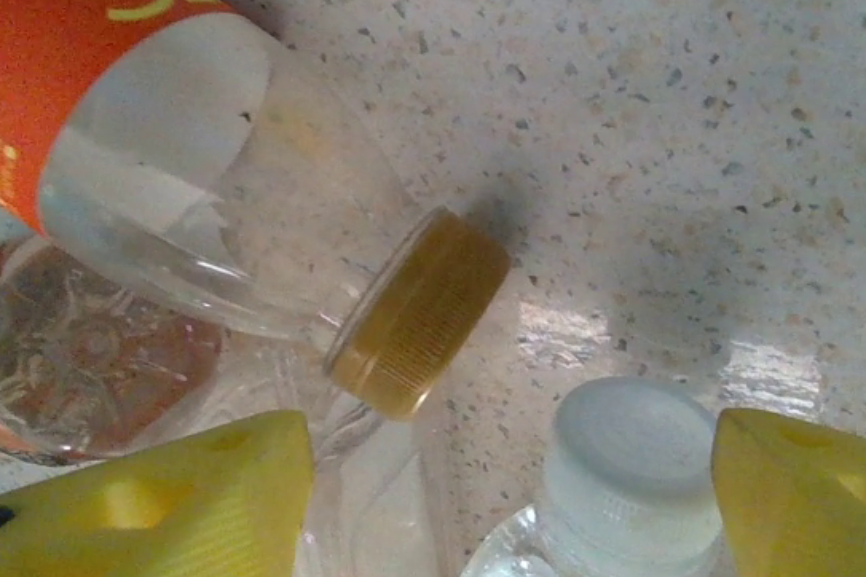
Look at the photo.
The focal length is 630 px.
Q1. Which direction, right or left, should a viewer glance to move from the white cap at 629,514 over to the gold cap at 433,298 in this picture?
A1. left

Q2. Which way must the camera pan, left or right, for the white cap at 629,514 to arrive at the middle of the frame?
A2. right

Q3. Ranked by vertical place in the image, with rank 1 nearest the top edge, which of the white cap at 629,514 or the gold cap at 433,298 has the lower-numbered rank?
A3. the gold cap

